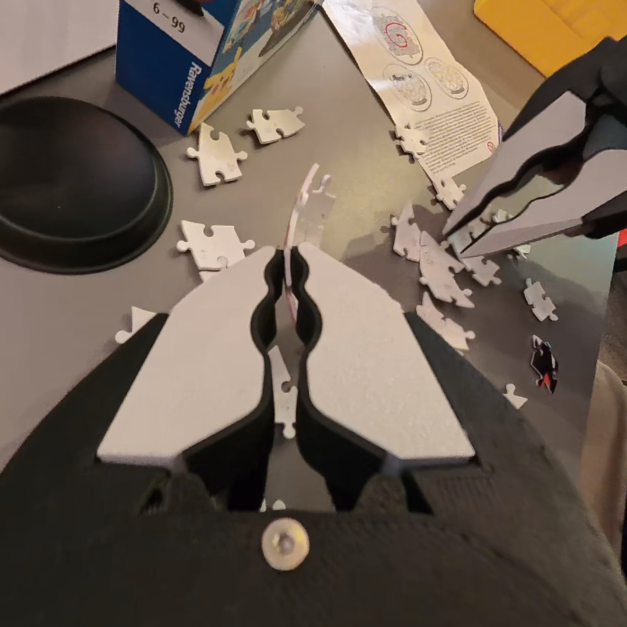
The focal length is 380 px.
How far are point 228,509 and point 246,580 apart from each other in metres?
0.132

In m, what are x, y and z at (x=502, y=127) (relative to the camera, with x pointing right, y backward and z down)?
(0.191, -0.387, -0.193)

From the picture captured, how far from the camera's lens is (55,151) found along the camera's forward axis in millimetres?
153

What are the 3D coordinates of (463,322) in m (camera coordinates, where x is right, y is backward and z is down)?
(0.103, -0.276, 0.003)

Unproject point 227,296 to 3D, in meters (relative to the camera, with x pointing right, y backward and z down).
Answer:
(-0.023, -0.099, -0.005)

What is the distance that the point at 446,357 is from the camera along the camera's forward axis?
0.281 ft

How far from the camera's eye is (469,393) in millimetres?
78

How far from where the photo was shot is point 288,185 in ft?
0.752

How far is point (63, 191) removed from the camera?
0.496ft

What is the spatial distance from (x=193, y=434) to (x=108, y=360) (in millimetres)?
28

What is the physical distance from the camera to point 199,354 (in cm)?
8.2

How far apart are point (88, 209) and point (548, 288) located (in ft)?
1.152

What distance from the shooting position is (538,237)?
0.758 feet

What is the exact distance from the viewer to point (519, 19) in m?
0.423

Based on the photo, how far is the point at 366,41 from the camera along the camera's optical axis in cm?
30.9
